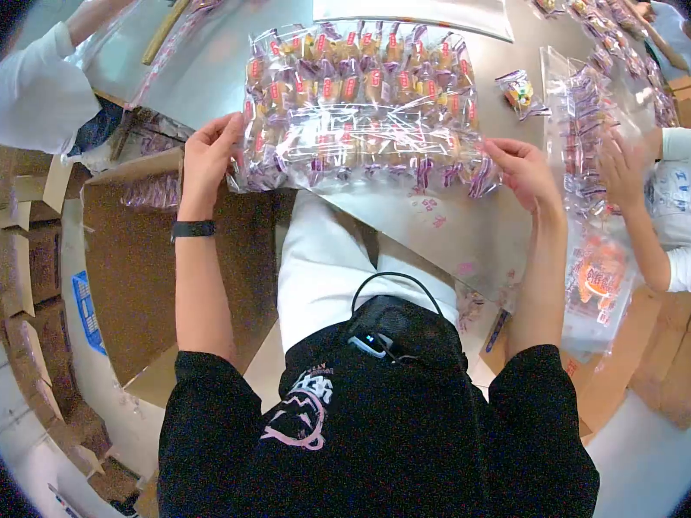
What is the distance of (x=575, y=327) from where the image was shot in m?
0.409

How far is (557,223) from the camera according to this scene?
25.2cm

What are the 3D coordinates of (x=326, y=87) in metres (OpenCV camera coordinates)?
(-0.026, -0.219, 0.288)

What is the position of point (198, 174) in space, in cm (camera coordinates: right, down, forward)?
(-18.2, -10.3, 28.0)

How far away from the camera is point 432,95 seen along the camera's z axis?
0.288m

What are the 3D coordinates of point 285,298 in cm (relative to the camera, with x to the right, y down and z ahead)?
(-11.4, 7.4, 49.2)

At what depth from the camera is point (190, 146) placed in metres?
0.279

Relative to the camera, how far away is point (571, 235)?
37.3 cm

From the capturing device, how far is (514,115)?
0.347m

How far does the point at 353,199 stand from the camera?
38.5 cm

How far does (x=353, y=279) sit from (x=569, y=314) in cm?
46.7

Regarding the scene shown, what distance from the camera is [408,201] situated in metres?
0.380

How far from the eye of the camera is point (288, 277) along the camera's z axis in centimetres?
49.7
